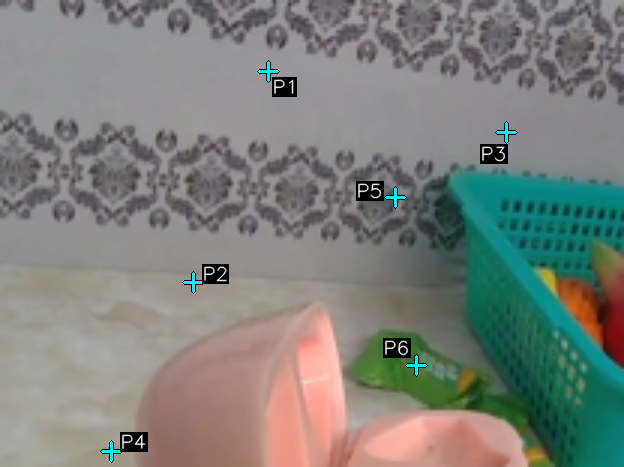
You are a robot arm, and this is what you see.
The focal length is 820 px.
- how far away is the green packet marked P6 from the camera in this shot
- 51.4 cm.
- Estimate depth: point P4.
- 43.0 cm.
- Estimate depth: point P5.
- 60.5 cm.
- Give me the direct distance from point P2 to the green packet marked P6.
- 17.5 cm.
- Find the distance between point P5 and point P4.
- 27.6 cm.
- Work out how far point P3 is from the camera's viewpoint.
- 59.7 cm.
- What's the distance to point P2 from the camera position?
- 59.4 cm.
